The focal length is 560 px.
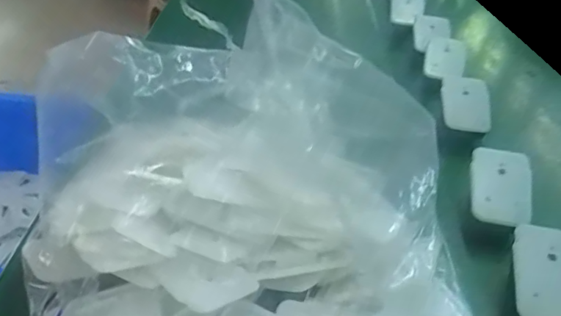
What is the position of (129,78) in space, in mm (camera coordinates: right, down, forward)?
(-78, -41, 286)

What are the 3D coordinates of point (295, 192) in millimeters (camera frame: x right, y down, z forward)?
(10, 22, 359)

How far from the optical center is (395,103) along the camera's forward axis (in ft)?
1.03

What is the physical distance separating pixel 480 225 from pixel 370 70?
170 millimetres

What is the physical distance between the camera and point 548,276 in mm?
332

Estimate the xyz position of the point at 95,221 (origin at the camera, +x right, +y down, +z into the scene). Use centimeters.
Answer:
(-10.9, 3.7, 32.9)

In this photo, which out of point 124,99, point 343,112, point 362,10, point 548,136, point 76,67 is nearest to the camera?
point 76,67

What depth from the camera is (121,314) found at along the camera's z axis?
31.6cm

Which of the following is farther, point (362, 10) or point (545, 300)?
point (362, 10)

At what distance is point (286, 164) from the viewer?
0.38 metres

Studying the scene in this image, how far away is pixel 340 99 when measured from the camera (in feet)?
1.10

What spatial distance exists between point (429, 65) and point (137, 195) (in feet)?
1.24

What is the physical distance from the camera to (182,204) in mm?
343

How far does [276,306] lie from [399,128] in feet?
0.42

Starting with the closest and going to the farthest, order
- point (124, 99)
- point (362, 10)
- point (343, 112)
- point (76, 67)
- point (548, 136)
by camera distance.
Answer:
1. point (76, 67)
2. point (124, 99)
3. point (343, 112)
4. point (548, 136)
5. point (362, 10)

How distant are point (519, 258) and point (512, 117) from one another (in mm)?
232

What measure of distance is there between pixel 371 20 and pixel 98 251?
1.964 feet

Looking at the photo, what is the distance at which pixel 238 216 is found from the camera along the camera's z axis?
0.34 meters

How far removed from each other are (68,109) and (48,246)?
9.4cm

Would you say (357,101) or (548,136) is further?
(548,136)

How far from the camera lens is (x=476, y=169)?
1.342ft

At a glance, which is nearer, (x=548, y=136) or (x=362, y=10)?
(x=548, y=136)

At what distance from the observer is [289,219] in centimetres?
33.9
